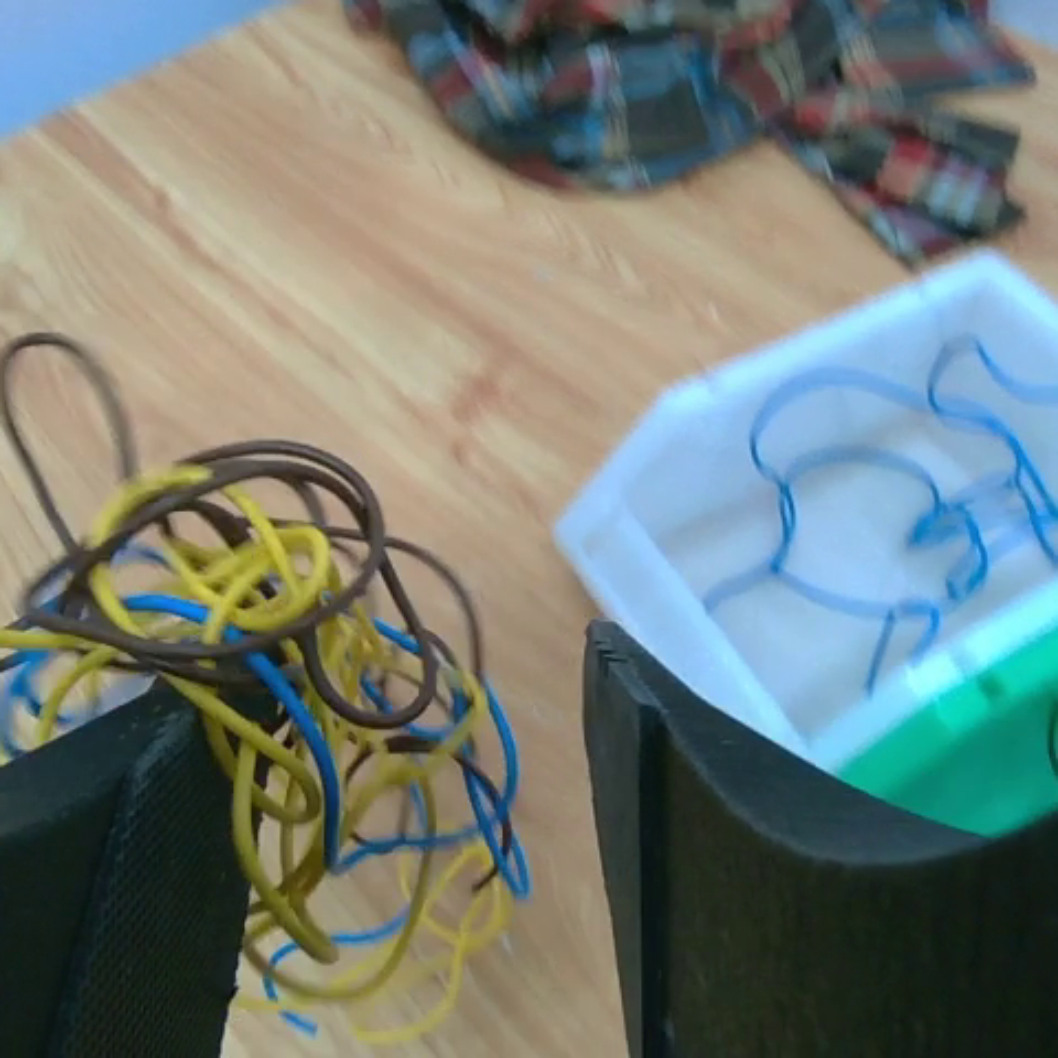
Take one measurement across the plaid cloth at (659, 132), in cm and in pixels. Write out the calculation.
Actual size ≈ 28.6 cm
Edge pixels: (463, 132), (1015, 132)
Size in pixels = 1015 - 463 = 552 px
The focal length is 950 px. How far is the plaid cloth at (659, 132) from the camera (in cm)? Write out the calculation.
Distance from the camera = focal length · actual size / size in pixels = 950 · 28.6 / 552 = 49.2 cm
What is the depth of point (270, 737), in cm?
11.5
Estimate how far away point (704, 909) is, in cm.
8.1
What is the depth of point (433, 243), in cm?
46.2
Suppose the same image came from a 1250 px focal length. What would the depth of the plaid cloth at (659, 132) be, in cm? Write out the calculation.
Distance from the camera = focal length · actual size / size in pixels = 1250 · 28.6 / 552 = 64.8 cm
